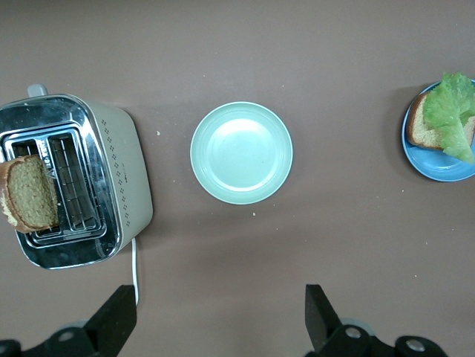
> Considering only vertical motion in the image, which direction moves the gripper away from the slice?
Down.
> State which side of the image the slice should be moved toward to align with the gripper.
Right.
> Is 20 inches forward too short, in the sense that the gripper's fingertips would stop short of the toaster?
No.
> Looking at this photo, which direction (right or left) should the gripper shift to line up with the toaster?
Left.
> I need the image direction: is the toaster up or down from the slice in this shot?
Up.
